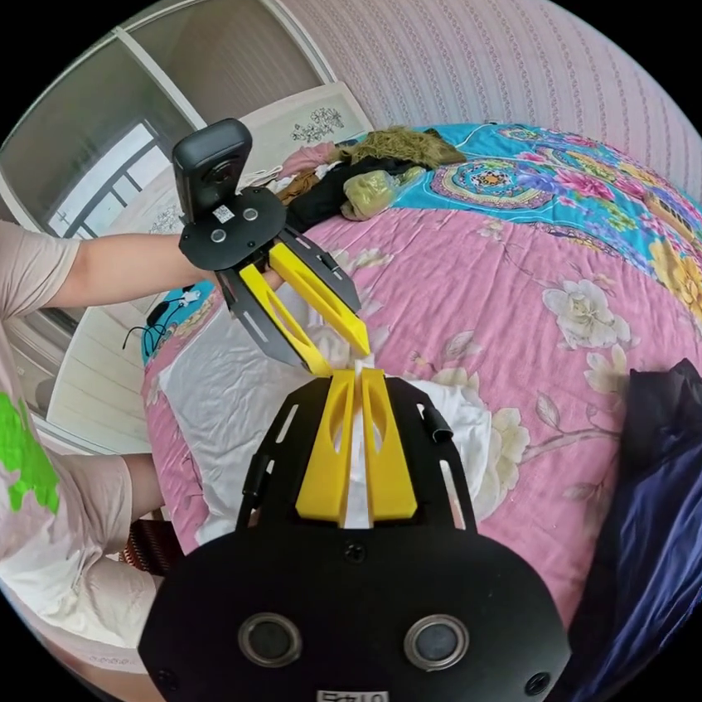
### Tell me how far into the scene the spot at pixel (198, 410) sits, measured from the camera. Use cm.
41.2

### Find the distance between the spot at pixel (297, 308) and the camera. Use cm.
44.3

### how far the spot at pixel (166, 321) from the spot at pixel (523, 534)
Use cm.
124.1

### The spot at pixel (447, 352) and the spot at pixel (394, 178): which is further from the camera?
spot at pixel (394, 178)

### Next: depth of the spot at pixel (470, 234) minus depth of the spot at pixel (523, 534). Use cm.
22.9

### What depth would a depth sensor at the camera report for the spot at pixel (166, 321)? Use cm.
83.2

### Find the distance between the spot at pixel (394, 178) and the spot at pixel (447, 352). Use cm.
51.0

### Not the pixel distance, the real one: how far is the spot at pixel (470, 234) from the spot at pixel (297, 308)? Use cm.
35.8

